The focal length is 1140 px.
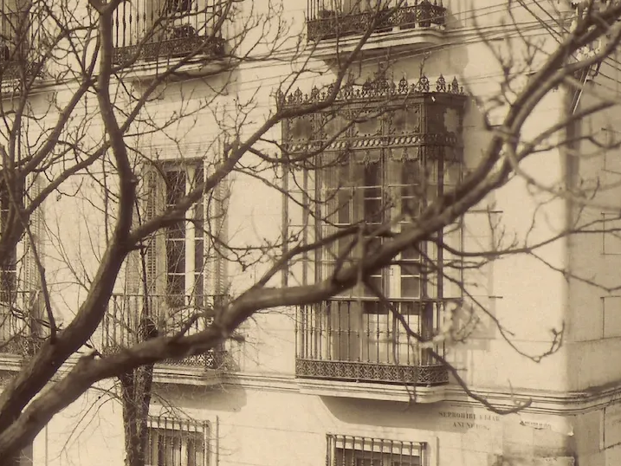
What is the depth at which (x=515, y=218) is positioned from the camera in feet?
38.8

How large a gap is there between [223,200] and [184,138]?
4.23 ft

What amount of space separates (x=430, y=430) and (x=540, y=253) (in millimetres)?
2284

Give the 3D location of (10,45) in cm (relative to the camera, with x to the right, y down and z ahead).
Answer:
(-398, -249, 1511)

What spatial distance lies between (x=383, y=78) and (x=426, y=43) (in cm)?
68

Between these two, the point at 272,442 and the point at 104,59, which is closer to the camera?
the point at 104,59

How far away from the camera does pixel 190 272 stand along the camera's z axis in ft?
46.4

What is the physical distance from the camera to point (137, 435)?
13.3 metres

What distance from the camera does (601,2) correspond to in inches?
340

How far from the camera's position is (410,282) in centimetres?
1296

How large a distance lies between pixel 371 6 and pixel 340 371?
4045mm

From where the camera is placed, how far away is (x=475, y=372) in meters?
12.2

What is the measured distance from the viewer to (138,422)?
1321cm

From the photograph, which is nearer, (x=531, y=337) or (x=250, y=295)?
(x=250, y=295)

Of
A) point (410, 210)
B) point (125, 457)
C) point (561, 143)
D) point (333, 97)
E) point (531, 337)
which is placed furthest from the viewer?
point (125, 457)

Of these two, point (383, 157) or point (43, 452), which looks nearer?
point (383, 157)

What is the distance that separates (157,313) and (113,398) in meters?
1.35

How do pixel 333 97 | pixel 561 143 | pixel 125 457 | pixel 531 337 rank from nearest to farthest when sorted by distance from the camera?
pixel 561 143 → pixel 333 97 → pixel 531 337 → pixel 125 457

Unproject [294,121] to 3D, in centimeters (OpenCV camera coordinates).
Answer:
(-19, -126, 1294)

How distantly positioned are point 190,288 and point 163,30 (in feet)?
11.3

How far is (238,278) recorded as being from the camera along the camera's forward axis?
13655mm

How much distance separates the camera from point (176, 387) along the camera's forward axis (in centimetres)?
1436

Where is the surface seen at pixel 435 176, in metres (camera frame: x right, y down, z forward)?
(1.36, -0.62, 12.47)
